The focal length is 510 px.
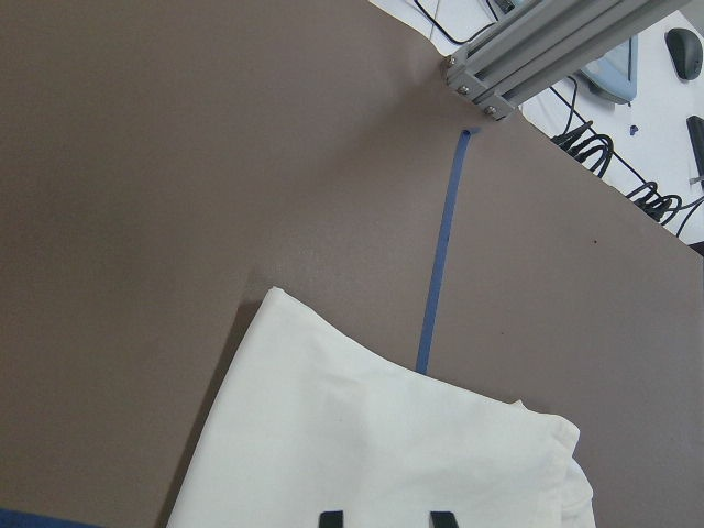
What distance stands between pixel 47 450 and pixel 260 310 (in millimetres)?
123

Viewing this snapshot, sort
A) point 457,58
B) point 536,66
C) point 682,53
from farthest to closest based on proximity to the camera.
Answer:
point 682,53 > point 457,58 > point 536,66

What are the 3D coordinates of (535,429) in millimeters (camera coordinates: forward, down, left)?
(395, 125, -141)

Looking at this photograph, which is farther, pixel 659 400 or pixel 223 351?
pixel 659 400

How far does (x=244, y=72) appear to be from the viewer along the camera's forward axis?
13.09 inches

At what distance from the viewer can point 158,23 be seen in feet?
1.010

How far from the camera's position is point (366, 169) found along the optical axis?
1.211 feet

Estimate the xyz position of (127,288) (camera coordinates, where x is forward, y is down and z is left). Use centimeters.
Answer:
(26.4, 1.1, 11.6)

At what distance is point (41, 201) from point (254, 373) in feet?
0.458

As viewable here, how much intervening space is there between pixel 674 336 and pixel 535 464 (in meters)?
0.275

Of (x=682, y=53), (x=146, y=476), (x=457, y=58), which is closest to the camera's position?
(x=146, y=476)

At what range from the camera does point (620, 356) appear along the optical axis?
0.487 m

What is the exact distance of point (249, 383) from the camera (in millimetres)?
285

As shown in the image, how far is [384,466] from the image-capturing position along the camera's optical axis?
0.320 m

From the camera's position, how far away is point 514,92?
42.7 centimetres

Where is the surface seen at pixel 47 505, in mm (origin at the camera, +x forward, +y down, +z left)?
(225, 106, 135)

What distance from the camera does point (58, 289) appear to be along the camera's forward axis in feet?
0.809

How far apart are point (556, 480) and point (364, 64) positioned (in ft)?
1.166

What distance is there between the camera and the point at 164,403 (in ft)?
0.855

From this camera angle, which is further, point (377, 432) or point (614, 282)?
point (614, 282)

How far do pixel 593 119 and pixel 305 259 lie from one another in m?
0.620

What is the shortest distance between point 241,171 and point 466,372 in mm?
215

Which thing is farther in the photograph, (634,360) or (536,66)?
(634,360)
